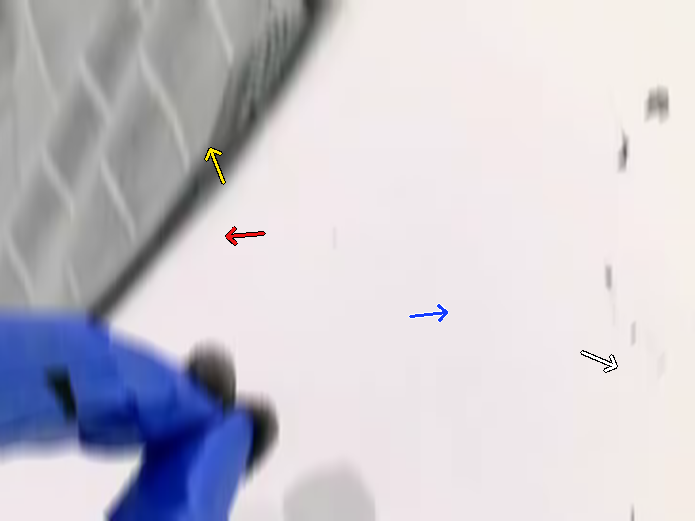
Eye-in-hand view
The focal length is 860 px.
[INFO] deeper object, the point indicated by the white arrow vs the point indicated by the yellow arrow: the point indicated by the yellow arrow
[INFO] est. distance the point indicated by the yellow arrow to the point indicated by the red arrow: 2.7 cm
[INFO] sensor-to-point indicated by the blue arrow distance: 16.2 cm
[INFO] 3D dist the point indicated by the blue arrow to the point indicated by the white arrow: 3.6 cm
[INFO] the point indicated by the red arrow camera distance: 21.8 cm
